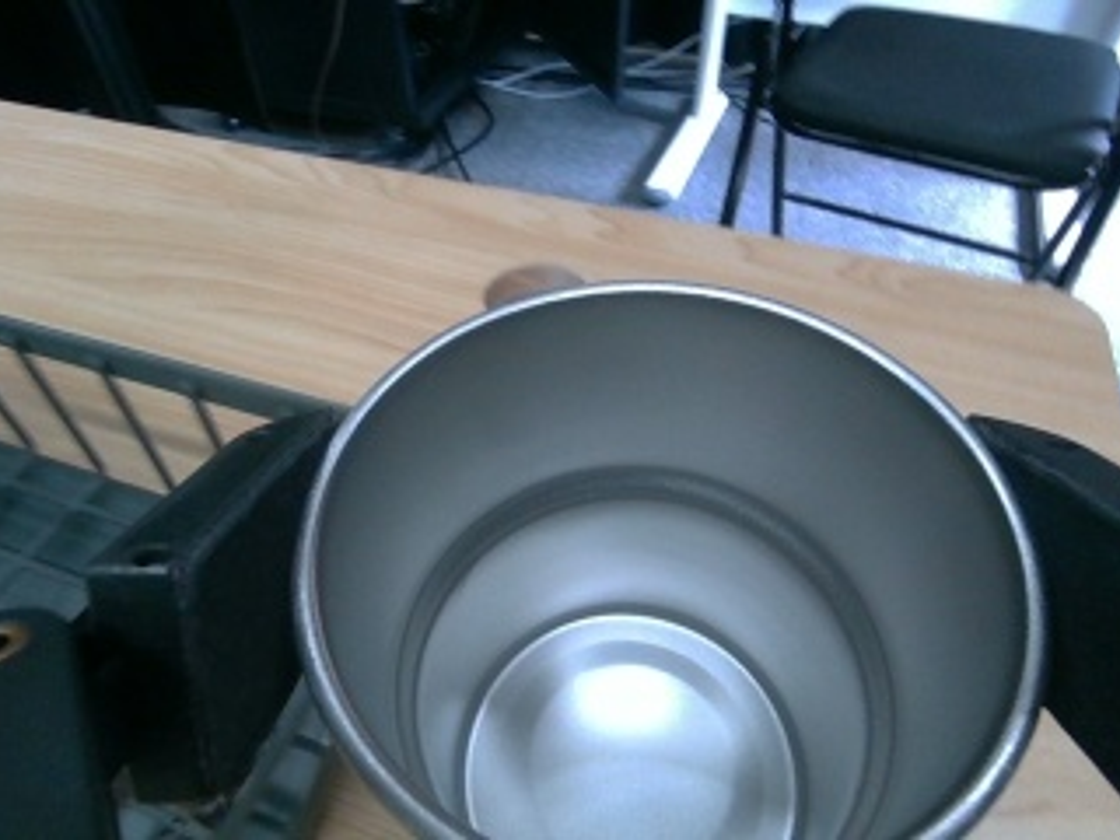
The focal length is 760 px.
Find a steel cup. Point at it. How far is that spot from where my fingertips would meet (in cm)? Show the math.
Where the fingertips would meet: at (626, 464), depth ≈ 11.2 cm
Steel cup: at (666, 579), depth ≈ 11.9 cm
Forward = object depth − fingertip depth = 11.9 − 11.2 = 0.7 cm
Right of the fingertips ≈ 0.7 cm
Down from the fingertips ≈ 1.9 cm
Straight-line distance = √(forward² + right² + down²) = √(0.7² + 0.7² + 1.9²) = 2.1 cm
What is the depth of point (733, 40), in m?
1.860
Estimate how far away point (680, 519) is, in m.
0.115
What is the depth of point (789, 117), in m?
0.906
